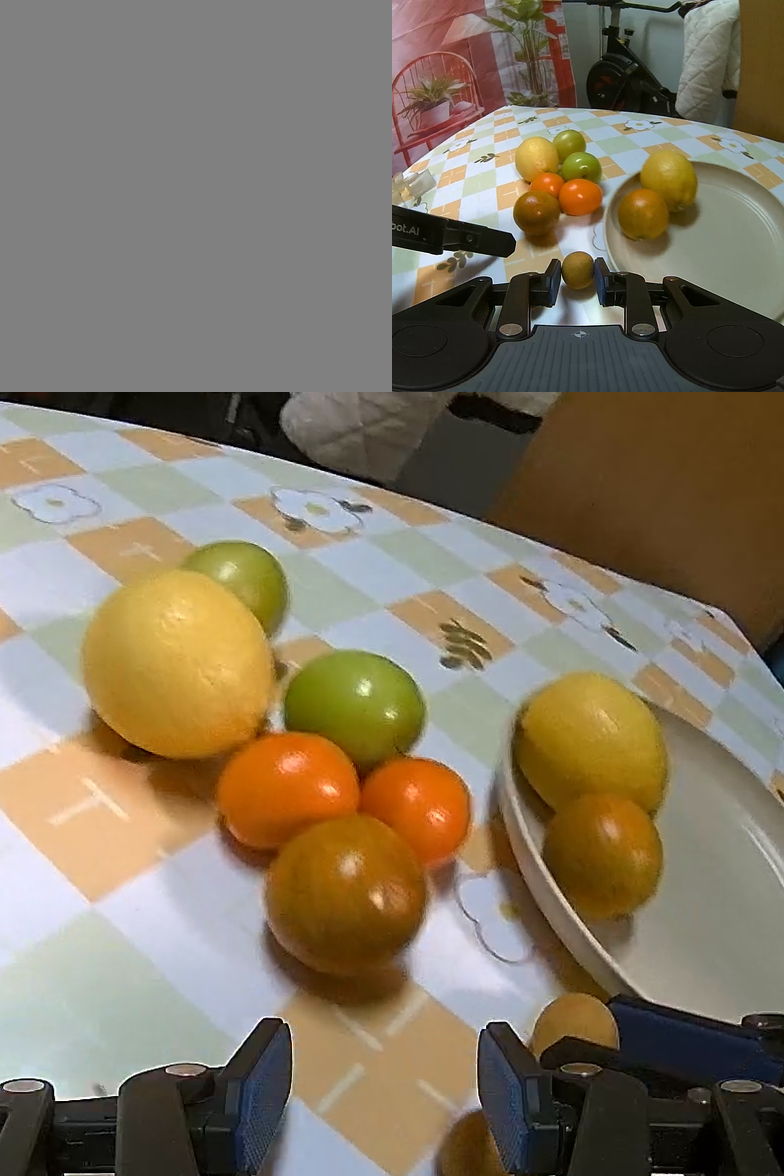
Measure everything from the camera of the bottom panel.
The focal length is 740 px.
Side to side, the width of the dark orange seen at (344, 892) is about 4 centimetres.
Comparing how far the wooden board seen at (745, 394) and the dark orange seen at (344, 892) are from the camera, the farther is the wooden board.
